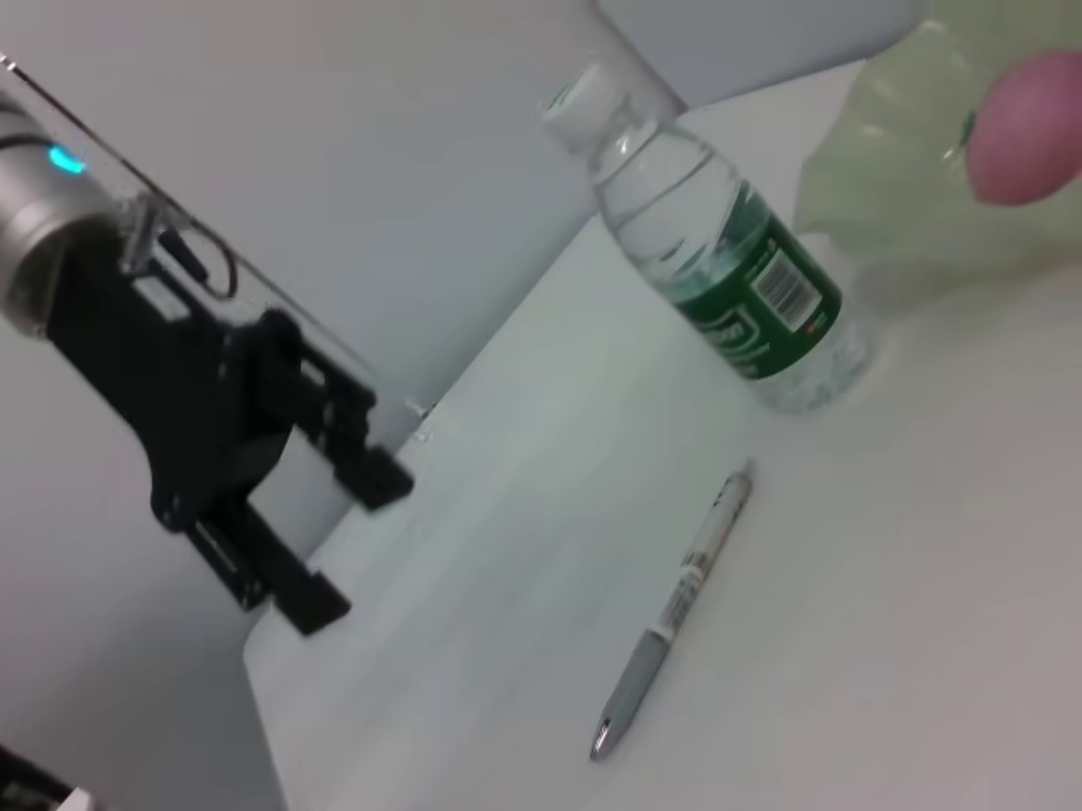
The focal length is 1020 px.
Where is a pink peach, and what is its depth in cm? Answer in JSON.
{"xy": [1030, 102], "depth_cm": 39.5}
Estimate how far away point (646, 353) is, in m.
0.638
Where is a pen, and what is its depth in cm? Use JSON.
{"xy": [677, 605], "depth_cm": 43.2}
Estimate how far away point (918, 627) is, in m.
0.340
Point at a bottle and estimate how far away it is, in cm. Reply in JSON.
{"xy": [727, 272], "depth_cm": 42.8}
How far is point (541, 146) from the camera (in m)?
0.884
